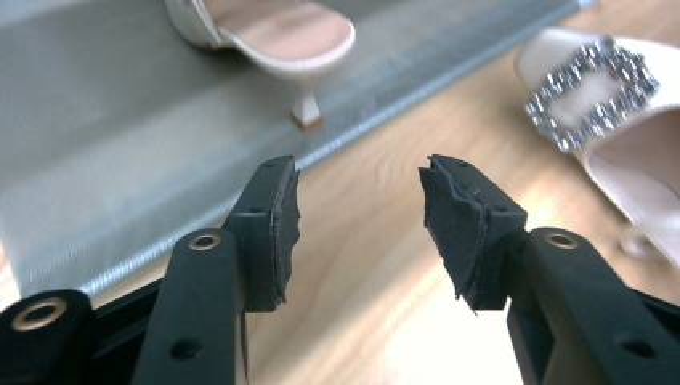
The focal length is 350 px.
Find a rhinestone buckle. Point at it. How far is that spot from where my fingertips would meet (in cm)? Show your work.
Where the fingertips would meet: at (355, 177), depth ≈ 10.8 cm
Rhinestone buckle: at (603, 55), depth ≈ 17.6 cm
Ahead = object depth - fingertip depth = 17.6 - 10.8 = 6.8 cm
Right of the fingertips ≈ 12.9 cm
Down from the fingertips ≈ -6.5 cm
Straight-line distance = √(ahead² + right² + down²) = √(6.8² + 12.9² + (-6.5)²) = 16.0 cm
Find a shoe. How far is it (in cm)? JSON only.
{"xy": [600, 79], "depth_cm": 17.9}
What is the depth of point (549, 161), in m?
0.23
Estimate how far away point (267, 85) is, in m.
0.24
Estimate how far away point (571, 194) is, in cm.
22.0
